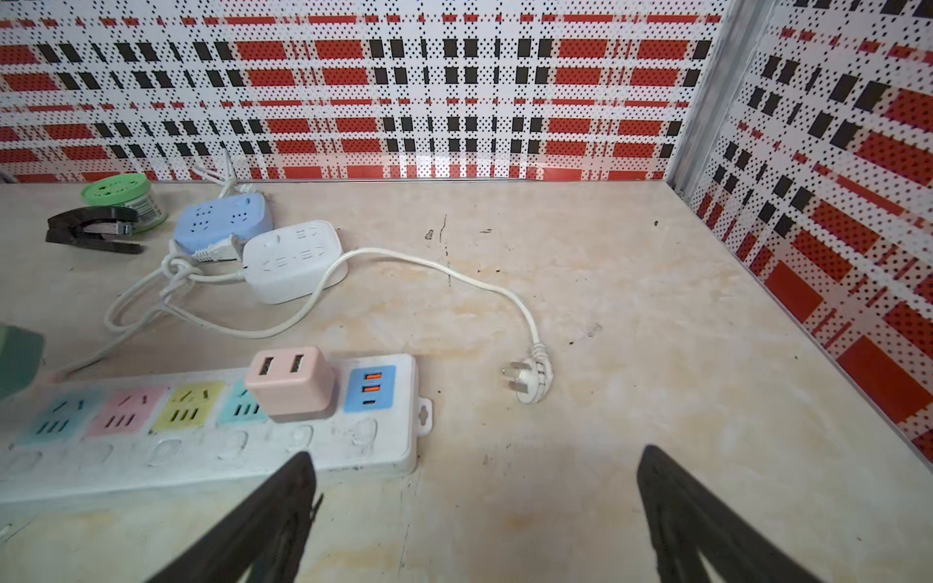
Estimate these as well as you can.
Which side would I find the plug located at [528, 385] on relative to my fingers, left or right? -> right
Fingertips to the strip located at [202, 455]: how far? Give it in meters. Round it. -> 0.21
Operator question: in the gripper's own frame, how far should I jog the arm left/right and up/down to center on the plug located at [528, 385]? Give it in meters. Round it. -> right by 0.05, down by 0.09
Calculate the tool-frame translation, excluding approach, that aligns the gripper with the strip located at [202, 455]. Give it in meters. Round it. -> left by 0.17, down by 0.10
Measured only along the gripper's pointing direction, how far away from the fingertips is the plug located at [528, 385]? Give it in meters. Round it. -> 0.13
